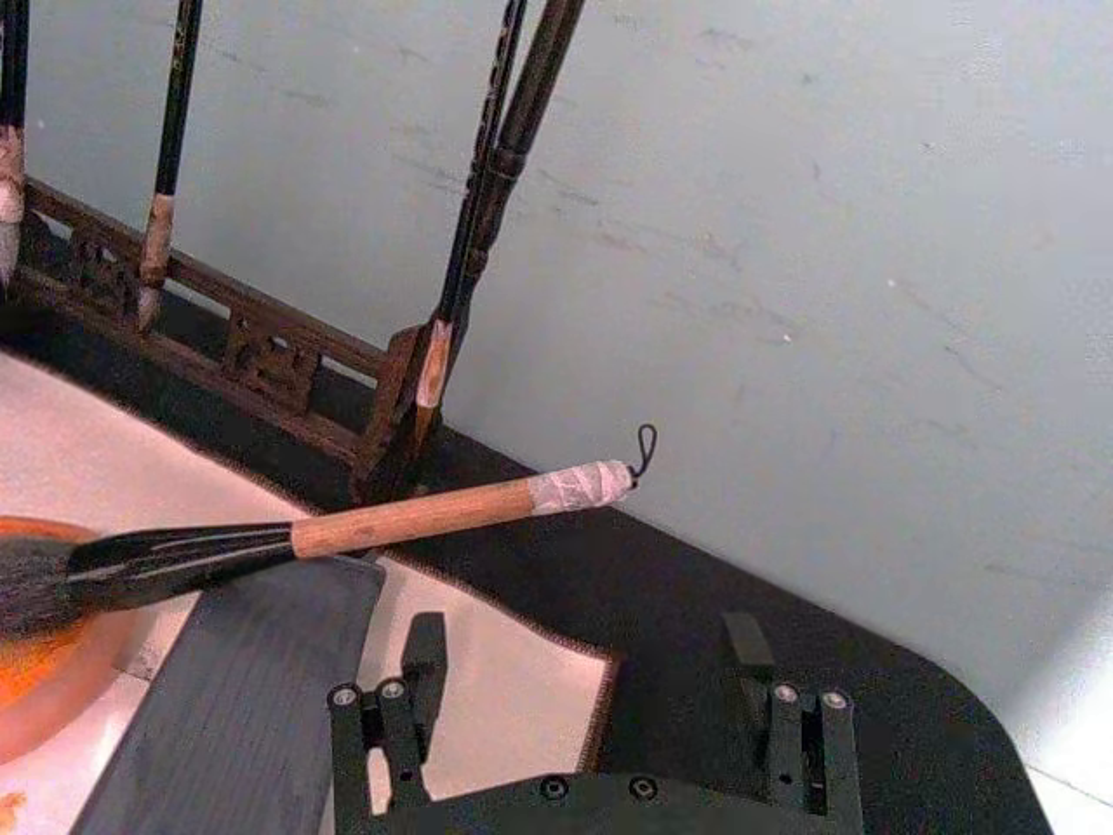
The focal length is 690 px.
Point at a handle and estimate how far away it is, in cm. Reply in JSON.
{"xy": [588, 486], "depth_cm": 22.3}
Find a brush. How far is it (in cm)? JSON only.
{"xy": [59, 583], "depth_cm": 21.7}
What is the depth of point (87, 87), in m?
0.483
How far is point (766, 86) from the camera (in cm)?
36.9
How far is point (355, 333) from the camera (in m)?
0.491
